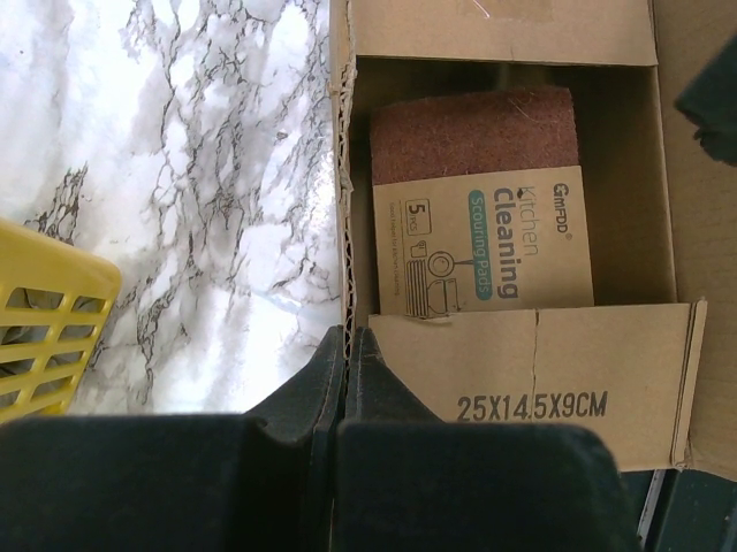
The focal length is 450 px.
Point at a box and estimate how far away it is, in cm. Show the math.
Pixel: (495, 240)
Endpoints: (377, 251), (586, 235)
Size in pixels = sqrt((586 - 377)**2 + (251 - 235)**2) = 210 px
Physical size ~ 9.2 cm
Depth = focal length * physical size / size in pixels = 450 * 9.2 / 210 = 19.7 cm
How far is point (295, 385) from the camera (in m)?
0.095
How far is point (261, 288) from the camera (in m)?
0.273
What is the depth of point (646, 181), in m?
0.211
